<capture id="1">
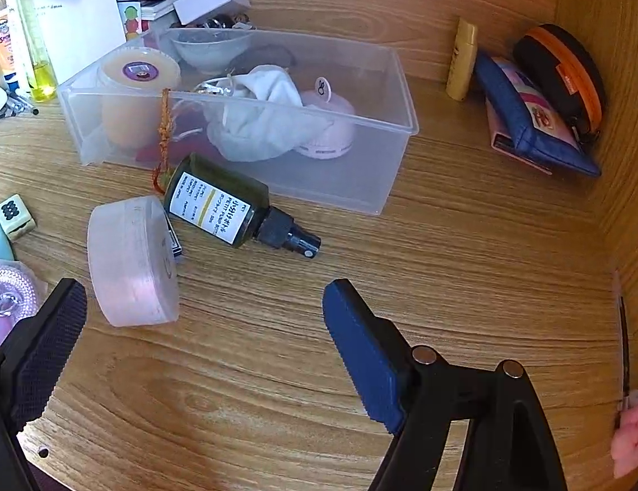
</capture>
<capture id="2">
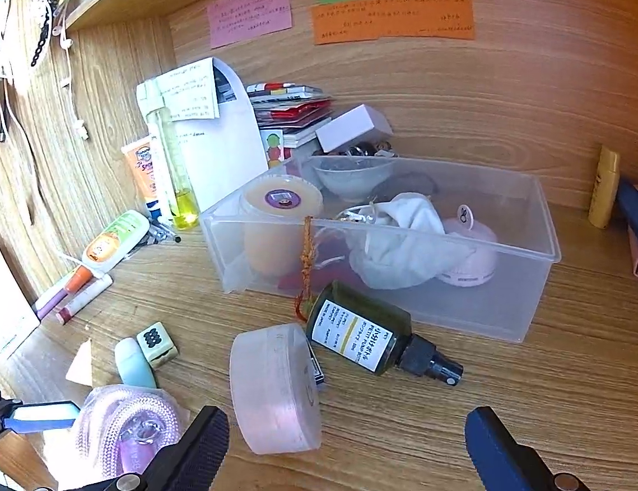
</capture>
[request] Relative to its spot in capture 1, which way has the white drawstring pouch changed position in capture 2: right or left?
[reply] right
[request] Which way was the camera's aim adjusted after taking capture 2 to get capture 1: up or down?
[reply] down
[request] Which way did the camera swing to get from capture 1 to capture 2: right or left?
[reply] left
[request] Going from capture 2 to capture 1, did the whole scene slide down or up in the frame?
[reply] up
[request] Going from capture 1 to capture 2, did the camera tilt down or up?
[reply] up
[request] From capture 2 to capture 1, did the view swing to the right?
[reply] yes
